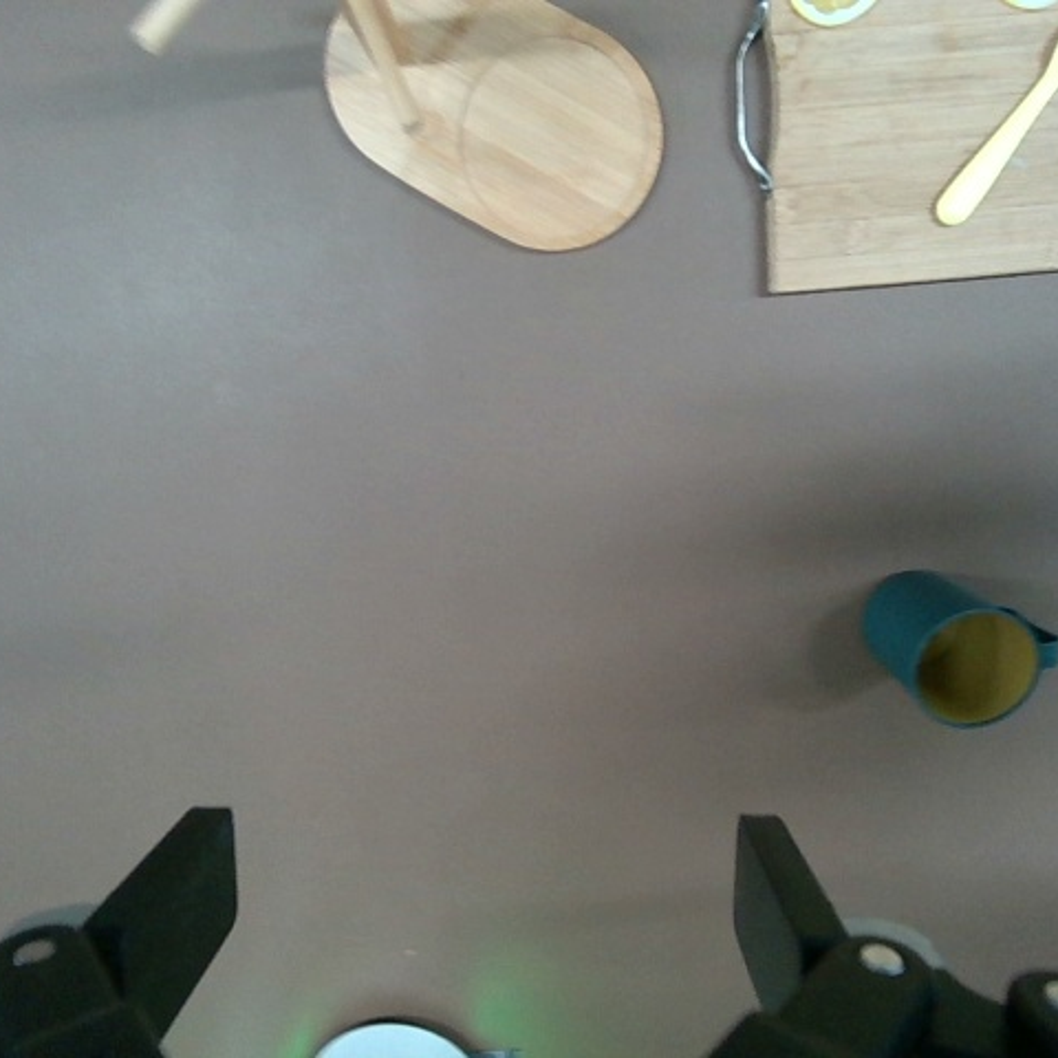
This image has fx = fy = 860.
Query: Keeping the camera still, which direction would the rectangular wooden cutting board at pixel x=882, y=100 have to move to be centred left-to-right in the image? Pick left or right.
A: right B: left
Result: B
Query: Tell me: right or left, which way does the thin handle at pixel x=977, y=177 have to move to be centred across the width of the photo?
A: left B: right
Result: A
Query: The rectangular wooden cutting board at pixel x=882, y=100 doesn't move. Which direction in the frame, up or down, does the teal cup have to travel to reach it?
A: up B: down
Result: A
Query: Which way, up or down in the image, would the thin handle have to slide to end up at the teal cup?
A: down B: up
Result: A
